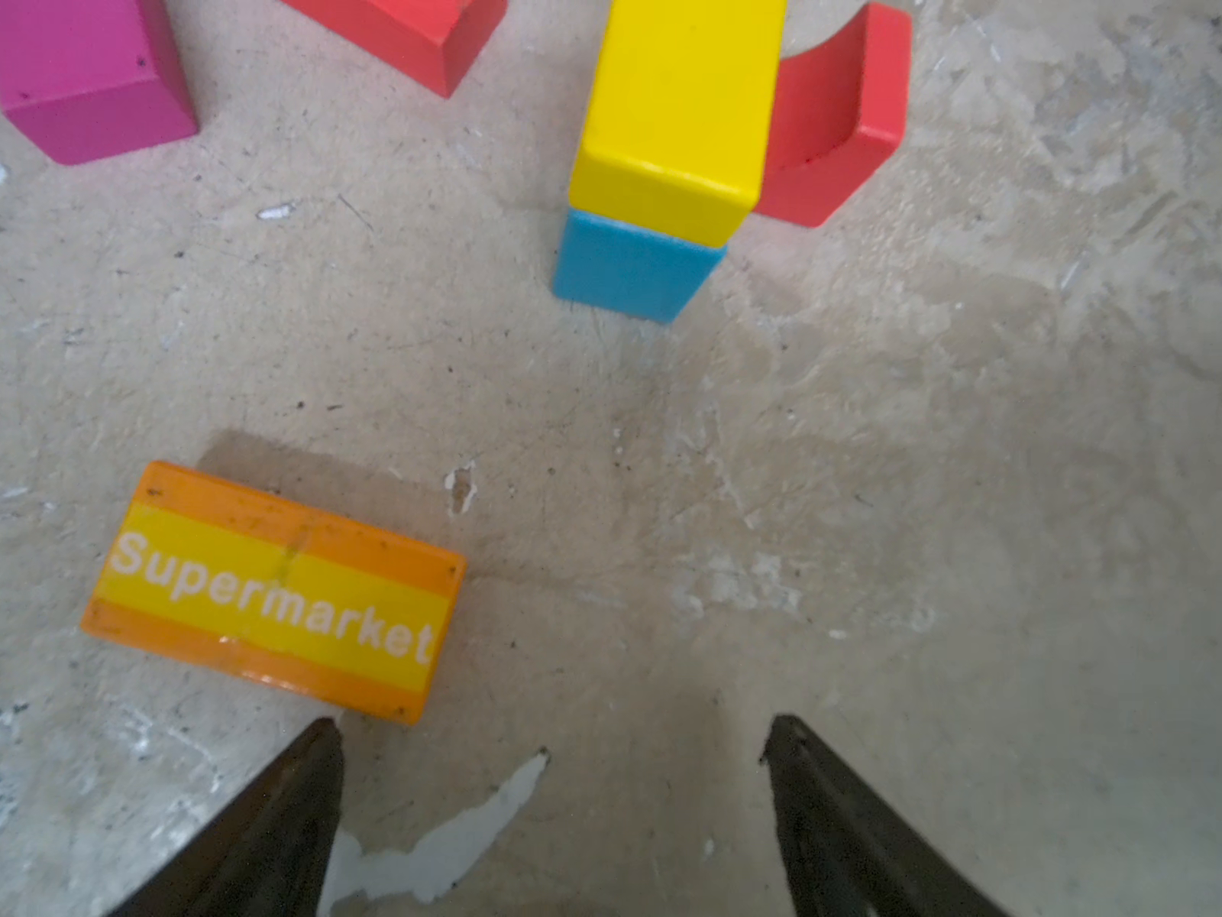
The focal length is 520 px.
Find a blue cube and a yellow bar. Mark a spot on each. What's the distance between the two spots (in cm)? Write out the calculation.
Blue cube: at (625, 269), depth ~ 10.1 cm
Yellow bar: at (670, 157), depth ~ 7.7 cm
Difference across the image ~ 0.8 cm
Depth difference = 10.1 - 7.7 = 2.4 cm
Distance = sqrt(difference across the image**2 + depth difference**2) = sqrt(0.8**2 + 2.4**2) = 2.5 cm
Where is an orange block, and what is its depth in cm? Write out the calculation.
Pixel: (247, 584)
Opposite edges: (114, 544), (442, 642)
Size in pixels = sqrt((442 - 114)**2 + (642 - 544)**2) = 342 px
True size ~ 5.7 cm
Depth = focal length * true size / size in pixels = 520 * 5.7 / 342 = 8.7 cm
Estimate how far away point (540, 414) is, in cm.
11.3
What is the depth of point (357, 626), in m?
0.090
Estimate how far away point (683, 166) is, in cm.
7.7
